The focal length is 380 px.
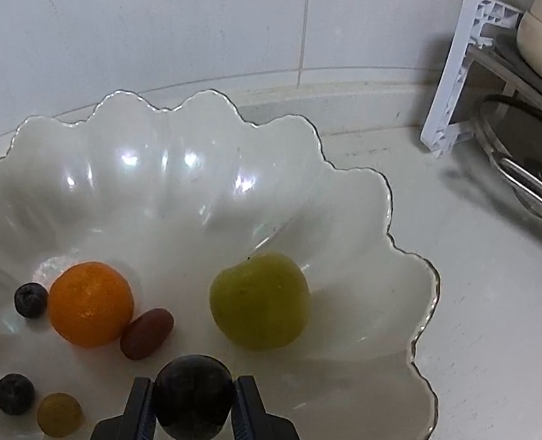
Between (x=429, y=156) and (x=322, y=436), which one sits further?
(x=429, y=156)

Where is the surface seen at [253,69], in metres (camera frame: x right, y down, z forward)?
(-0.009, -0.120, 0.283)

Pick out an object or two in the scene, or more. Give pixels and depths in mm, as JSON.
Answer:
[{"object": "small reddish-brown oval fruit", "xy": [145, 332], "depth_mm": 173}, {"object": "dull green round fruit", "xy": [258, 299], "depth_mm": 164}, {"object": "white counter", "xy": [492, 356], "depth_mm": 213}, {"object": "blueberry", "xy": [30, 299], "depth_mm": 178}, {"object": "scalloped white bowl", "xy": [164, 160], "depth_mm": 241}, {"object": "small yellow fruit", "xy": [59, 415], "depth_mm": 135}]

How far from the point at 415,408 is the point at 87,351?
163 millimetres

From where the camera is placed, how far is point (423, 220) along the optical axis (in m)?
0.289

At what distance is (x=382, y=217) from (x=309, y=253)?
0.156 feet

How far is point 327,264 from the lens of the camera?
0.201m

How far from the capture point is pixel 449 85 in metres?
0.282

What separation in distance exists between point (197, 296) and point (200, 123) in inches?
4.38

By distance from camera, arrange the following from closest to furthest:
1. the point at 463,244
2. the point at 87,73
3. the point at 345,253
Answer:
the point at 345,253, the point at 87,73, the point at 463,244

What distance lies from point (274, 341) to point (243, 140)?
12.7 cm

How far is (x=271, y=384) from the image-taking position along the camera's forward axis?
173 mm

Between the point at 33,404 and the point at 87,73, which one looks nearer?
the point at 33,404

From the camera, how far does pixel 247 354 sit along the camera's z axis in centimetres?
18.4

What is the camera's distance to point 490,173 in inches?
14.03

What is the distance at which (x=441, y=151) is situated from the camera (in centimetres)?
35.1

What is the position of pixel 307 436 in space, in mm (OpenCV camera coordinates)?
(19, 91, 143)

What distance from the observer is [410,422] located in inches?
4.61
